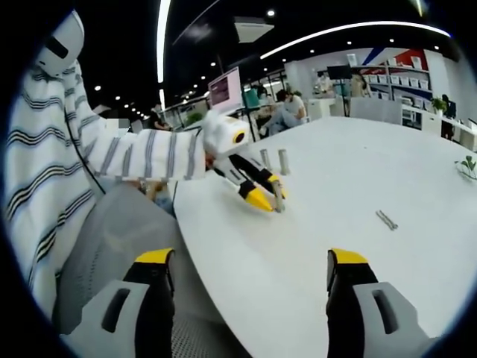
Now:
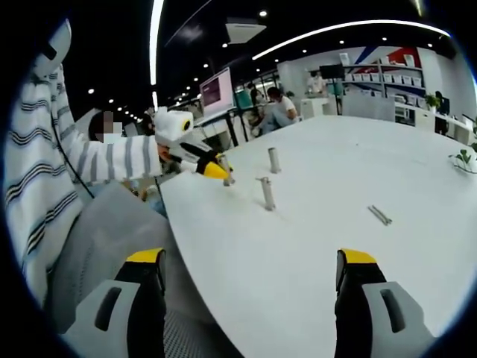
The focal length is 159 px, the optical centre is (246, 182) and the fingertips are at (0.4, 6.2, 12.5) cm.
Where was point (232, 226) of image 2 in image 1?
[242, 228]
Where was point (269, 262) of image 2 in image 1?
[278, 265]
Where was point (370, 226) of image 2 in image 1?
[376, 231]
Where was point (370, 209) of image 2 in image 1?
[377, 214]
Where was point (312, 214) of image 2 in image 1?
[321, 218]
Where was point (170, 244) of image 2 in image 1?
[178, 243]
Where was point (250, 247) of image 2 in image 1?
[260, 249]
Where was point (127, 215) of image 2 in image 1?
[136, 213]
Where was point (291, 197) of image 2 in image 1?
[301, 200]
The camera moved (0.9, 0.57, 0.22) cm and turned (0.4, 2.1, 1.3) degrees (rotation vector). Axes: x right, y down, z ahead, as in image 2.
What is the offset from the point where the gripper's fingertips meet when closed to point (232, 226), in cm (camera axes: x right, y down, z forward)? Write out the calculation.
In image 1: (242, 228)
Lens distortion: small
Corrected for the turn = (242, 228) rotated by (-0.4, -2.1, -1.3) degrees = (237, 229)
Shift in x = 237 - 232 = 5 px, too small to triangulate
Depth by eye ~ 27.2 cm
Right of the camera ~ -2.4 cm
Down from the camera ~ 7.8 cm
Offset = (right, down, depth) - fingertips = (-2.4, 7.8, 27.2) - (0.4, 6.2, 12.5) = (-2.8, 1.6, 14.7) cm
Between the fingers? no
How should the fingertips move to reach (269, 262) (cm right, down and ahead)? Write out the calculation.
In image 1: (278, 265)
Lens distortion: too large to triangulate
Depth by eye ~ 19.0 cm
Right of the camera ~ 3.1 cm
Down from the camera ~ 10.6 cm
Offset = (right, down, depth) - fingertips = (3.1, 10.6, 19.0) - (0.4, 6.2, 12.5) = (2.7, 4.4, 6.5) cm
Between the fingers? no
